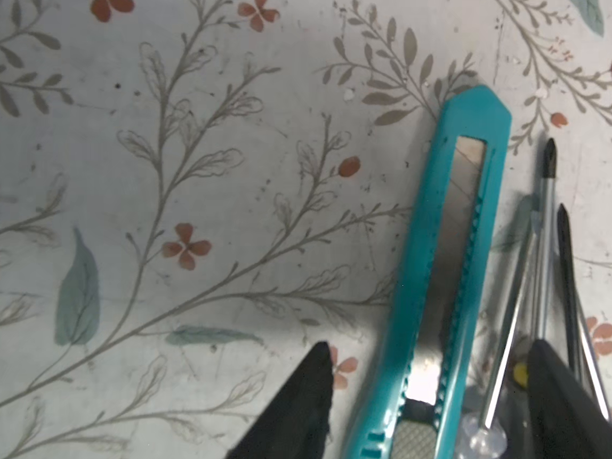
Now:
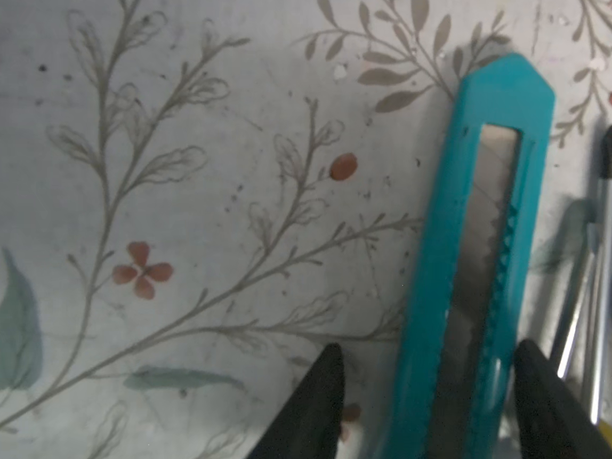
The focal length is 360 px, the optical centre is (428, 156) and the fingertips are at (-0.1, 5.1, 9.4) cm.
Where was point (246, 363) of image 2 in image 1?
[266, 323]
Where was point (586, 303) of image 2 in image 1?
[532, 273]
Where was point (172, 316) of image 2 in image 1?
[209, 284]
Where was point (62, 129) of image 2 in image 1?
[129, 133]
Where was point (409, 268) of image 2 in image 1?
[399, 247]
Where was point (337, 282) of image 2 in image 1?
[342, 257]
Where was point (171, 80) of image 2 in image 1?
[218, 97]
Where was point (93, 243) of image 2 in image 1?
[147, 224]
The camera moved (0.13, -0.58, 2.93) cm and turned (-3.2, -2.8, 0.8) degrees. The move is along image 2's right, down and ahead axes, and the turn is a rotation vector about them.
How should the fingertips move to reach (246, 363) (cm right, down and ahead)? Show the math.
Match in image 1: (266, 323)
Lens distortion: small
Corrected for the turn = (266, 323) rotated by (3.2, 2.8, -0.8) degrees = (292, 298)
Disparity in y = 298 - 363 = -65 px
Pixels from centre = 298 - 156 = 142 px
Depth = (focal length * move down - pixels from centre * move ahead) / disparity = (360 * (-0.58) - 142 * 2.93) / (-65) = (-208.8 - 416.06) / (-65) = -624.86 / (-65) = 9.6 cm
Right of the camera: about -4.9 cm
Down from the camera: about 5.2 cm
Offset = (right, down, depth) - fingertips = (-4.9, 5.2, 9.6) - (-0.1, 5.1, 9.4) = (-4.8, 0.1, 0.2) cm
Would the fingertips close on that exact spot? maybe
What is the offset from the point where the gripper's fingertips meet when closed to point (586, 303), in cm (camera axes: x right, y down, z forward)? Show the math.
Match in image 1: (532, 273)
Lens distortion: small
Corrected for the turn = (532, 273) rotated by (3.2, 2.8, -0.8) degrees = (551, 251)
Disparity in y = 251 - 303 = -52 px
Pixels from centre = 251 - 156 = 95 px
Depth = (focal length * move down - pixels from centre * move ahead) / disparity = (360 * (-0.58) - 95 * 2.93) / (-52) = (-208.8 - 278.35) / (-52) = -487.15 / (-52) = 9.4 cm
Right of the camera: about 4.1 cm
Down from the camera: about 3.6 cm
Offset = (right, down, depth) - fingertips = (4.1, 3.6, 9.4) - (-0.1, 5.1, 9.4) = (4.2, -1.5, 0.0) cm
Would the fingertips close on that exact spot? maybe
